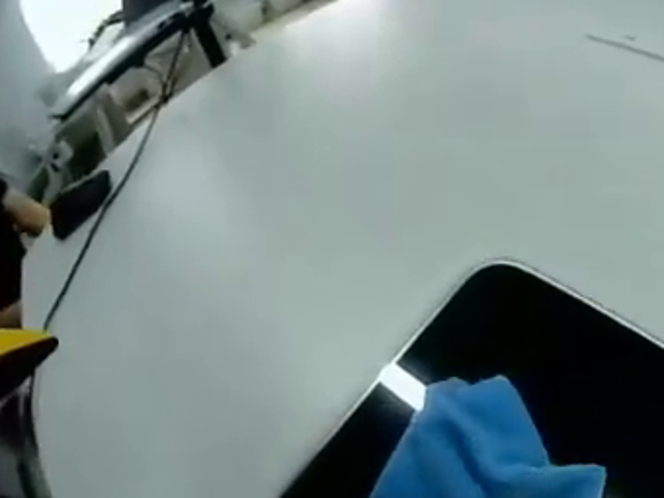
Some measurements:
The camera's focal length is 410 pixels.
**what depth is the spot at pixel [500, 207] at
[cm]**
19.9 centimetres, roughly.

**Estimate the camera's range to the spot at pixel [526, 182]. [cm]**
The camera is 20.5 centimetres from the spot at pixel [526, 182].

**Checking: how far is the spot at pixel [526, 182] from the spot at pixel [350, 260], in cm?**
Approximately 10.4 centimetres.

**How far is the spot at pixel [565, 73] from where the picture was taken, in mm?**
Roughly 273 millimetres from the viewpoint.

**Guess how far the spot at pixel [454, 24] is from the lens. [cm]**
The depth is 39.9 centimetres.

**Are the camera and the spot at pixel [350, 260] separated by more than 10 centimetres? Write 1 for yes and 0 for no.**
1

